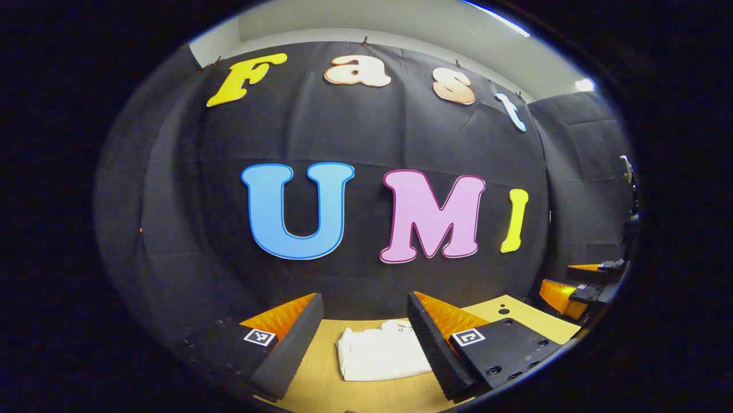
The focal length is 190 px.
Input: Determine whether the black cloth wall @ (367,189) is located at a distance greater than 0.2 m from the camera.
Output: yes
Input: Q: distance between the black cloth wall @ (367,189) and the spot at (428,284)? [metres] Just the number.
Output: 0.406
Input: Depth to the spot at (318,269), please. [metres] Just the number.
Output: 0.511
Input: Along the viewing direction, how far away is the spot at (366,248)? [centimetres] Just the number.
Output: 51.2
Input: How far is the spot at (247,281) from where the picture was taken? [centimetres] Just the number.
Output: 50.3
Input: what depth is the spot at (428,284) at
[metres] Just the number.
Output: 0.544
